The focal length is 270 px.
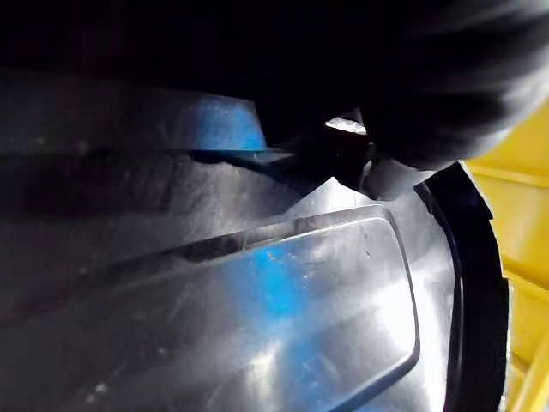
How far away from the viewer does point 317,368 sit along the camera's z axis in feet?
0.354

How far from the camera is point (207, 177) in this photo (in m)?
0.079

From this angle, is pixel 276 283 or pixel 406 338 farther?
pixel 406 338

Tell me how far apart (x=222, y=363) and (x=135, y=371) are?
0.95 inches

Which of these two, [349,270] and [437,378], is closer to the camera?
[349,270]

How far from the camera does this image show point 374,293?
0.123 m

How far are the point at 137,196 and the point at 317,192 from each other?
6.0 cm

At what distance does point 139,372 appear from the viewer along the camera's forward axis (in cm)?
7.1

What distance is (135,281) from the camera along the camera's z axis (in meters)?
0.068

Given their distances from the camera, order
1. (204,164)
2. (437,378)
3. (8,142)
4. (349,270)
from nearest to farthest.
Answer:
(8,142) → (204,164) → (349,270) → (437,378)

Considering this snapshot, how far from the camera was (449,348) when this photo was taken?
15.9 centimetres

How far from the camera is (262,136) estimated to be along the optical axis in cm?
9.7

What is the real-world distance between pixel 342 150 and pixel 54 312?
0.292ft

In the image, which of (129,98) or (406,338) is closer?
(129,98)

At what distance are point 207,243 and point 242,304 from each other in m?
0.021

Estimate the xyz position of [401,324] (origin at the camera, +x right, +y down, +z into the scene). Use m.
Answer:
(0.061, 0.052, 0.138)

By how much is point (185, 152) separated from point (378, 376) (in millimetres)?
130

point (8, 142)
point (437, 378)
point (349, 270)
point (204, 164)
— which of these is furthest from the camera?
point (437, 378)

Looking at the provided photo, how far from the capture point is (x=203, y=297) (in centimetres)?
7.7

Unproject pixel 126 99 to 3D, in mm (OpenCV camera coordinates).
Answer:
(-38, -30, 67)

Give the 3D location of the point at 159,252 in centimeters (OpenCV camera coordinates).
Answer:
(-3.2, 0.8, 7.2)

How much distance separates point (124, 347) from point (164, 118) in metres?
0.060

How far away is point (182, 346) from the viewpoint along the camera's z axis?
7.5cm
